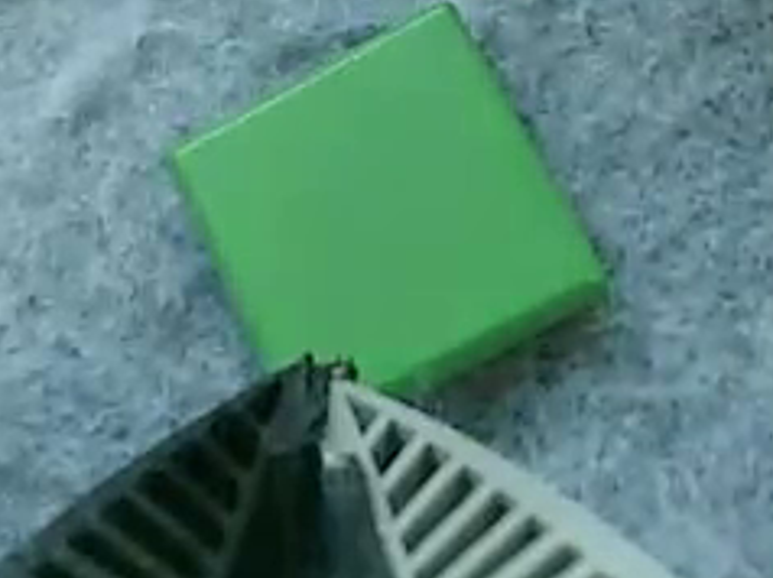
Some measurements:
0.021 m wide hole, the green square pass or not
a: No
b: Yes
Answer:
a
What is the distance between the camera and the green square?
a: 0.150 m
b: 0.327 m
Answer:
a
